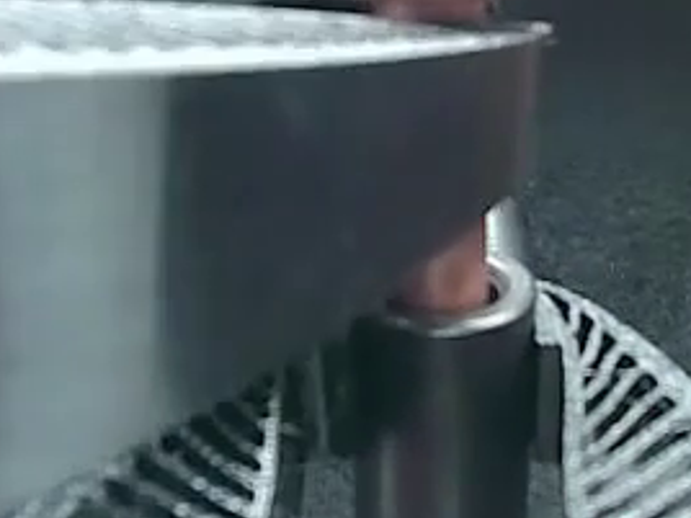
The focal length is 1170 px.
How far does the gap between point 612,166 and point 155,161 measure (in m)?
0.242

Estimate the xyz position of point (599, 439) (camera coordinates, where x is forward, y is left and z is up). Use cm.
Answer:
(10.6, -2.3, -1.6)

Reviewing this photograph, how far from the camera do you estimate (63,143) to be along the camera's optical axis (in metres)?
0.063

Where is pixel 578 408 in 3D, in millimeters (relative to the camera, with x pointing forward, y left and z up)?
(111, -22, -14)

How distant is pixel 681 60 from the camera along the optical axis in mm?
314

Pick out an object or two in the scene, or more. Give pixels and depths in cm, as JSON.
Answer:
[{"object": "black sleeve", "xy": [442, 457], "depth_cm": 12.4}]

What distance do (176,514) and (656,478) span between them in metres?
0.039

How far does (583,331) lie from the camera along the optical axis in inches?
4.89

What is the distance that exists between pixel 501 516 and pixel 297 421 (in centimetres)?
3.0

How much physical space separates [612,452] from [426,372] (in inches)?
0.87

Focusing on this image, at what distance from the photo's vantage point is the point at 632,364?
0.117 metres

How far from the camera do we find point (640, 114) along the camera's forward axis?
1.000 feet

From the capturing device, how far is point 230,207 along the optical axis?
0.073 metres

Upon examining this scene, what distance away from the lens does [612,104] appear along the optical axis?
1.017 feet

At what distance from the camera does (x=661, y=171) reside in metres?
0.289
